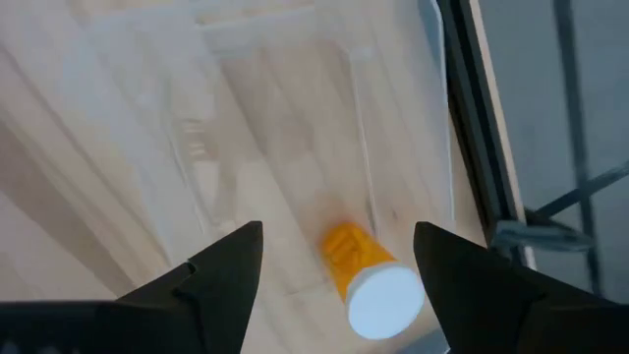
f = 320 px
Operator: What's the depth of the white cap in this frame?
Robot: 17.6 cm
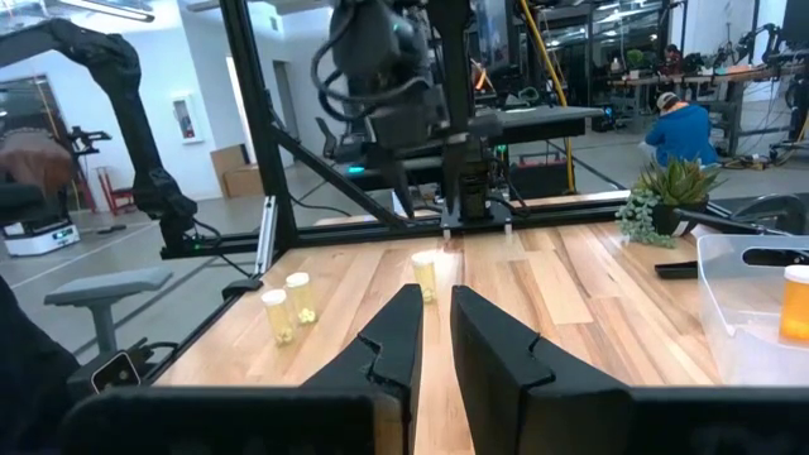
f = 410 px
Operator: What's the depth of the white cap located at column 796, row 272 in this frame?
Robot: 34.2 cm
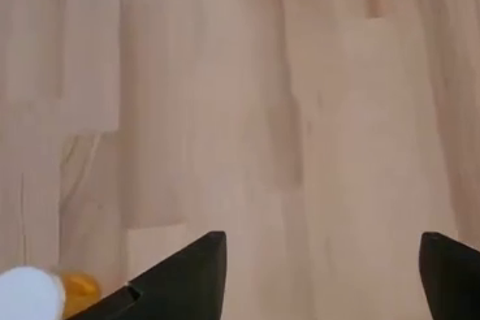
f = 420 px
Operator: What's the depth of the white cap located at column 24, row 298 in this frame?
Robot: 23.6 cm
